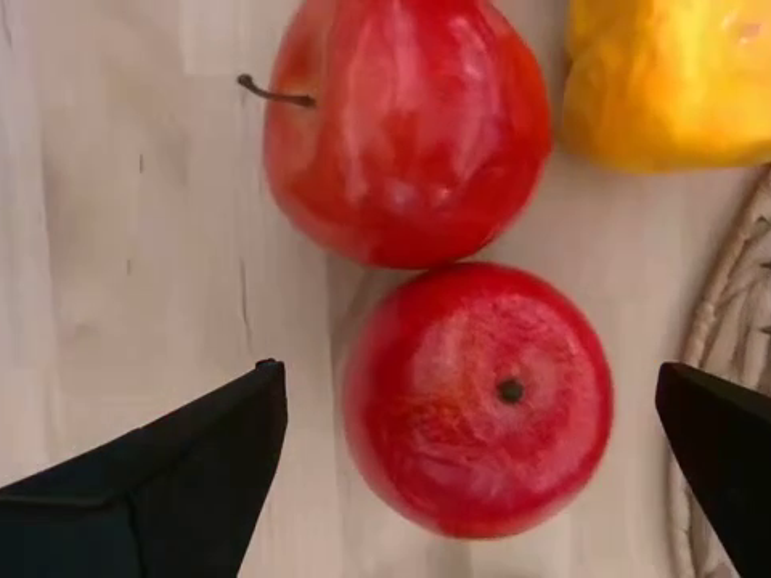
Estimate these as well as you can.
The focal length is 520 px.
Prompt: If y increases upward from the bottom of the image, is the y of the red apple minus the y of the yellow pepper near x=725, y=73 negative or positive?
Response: Negative.

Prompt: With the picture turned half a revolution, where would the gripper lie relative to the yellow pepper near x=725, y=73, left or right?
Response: Right.

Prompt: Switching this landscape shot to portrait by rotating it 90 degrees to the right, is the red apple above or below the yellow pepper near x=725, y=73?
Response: Above.

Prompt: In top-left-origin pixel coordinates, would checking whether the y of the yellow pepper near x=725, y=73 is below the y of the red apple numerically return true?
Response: Yes.

